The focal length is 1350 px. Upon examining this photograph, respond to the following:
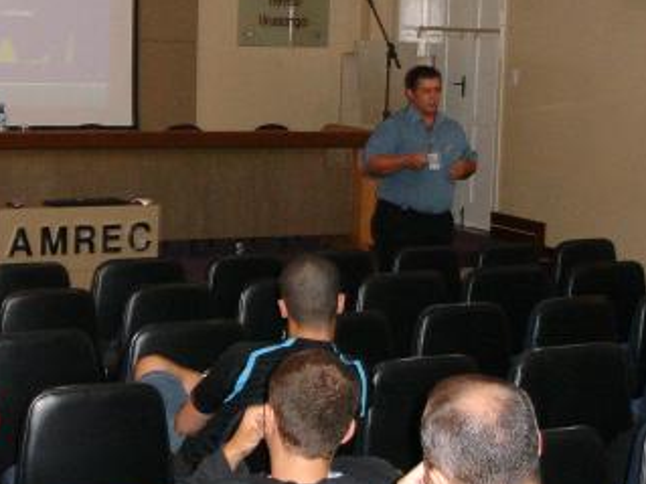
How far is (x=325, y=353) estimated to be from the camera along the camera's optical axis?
2.79 m

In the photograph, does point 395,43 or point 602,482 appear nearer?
point 602,482

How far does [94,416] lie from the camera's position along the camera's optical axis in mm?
3232

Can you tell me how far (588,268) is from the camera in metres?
5.77

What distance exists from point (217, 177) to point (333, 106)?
8.26ft

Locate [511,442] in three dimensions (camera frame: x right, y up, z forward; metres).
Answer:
(0.30, -0.32, 2.19)

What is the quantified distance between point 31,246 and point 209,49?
4.08 metres

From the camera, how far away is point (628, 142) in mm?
9467

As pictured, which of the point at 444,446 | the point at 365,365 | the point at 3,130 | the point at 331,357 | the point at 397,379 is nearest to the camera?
the point at 444,446

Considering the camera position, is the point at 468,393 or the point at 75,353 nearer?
the point at 468,393

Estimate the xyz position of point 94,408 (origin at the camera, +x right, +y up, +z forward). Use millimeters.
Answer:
(-544, -393, 3229)

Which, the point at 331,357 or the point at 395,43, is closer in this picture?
the point at 331,357

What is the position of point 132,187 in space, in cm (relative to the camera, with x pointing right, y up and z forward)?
(-133, 38, 944)

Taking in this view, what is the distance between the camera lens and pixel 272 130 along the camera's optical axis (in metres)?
9.94

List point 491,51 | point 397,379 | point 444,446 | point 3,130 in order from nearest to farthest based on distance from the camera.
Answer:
point 444,446 → point 397,379 → point 3,130 → point 491,51

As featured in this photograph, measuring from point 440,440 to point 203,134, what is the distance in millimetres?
7466

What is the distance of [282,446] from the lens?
2.70 metres

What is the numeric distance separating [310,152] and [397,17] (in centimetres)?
255

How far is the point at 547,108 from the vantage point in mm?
10248

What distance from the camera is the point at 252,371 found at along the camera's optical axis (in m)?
3.37

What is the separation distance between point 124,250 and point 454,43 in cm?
441

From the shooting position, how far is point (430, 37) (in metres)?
11.7

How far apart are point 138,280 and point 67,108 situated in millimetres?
5042
